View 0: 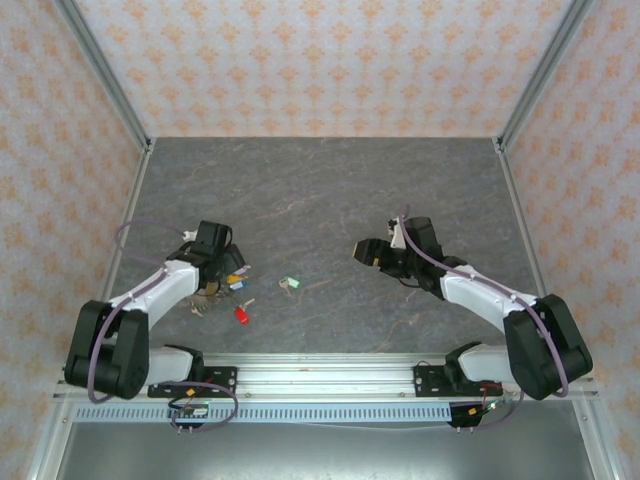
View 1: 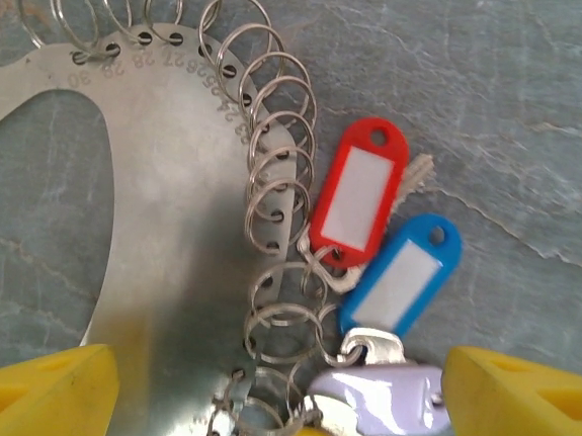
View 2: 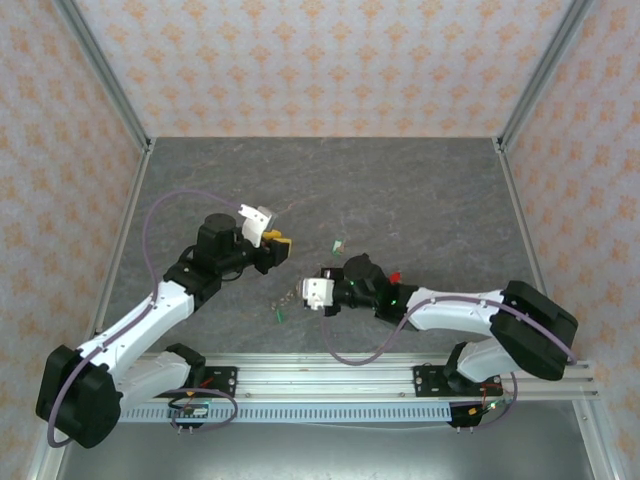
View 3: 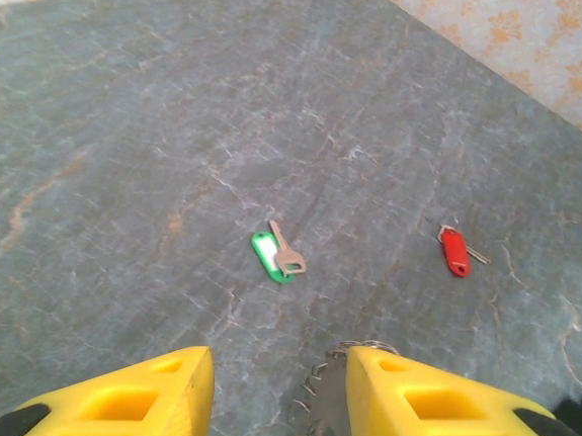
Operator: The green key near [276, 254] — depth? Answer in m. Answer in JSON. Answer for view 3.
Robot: {"answer_m": 0.320}
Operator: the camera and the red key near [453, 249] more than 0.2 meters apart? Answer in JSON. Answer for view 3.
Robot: {"answer": true}
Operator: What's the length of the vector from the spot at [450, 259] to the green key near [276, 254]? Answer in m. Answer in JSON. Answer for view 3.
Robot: {"answer_m": 0.162}
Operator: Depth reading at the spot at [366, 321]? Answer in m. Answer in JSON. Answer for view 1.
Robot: {"answer_m": 0.127}
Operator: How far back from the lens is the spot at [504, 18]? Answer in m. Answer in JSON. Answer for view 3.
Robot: {"answer_m": 0.647}
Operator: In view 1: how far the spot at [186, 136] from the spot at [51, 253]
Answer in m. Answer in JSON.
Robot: {"answer_m": 0.052}
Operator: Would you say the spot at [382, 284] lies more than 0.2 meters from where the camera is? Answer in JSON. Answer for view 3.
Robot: {"answer": true}
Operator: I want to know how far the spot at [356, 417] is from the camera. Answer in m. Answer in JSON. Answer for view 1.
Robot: {"answer_m": 0.123}
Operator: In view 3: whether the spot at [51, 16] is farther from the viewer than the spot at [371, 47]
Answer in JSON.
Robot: {"answer": false}
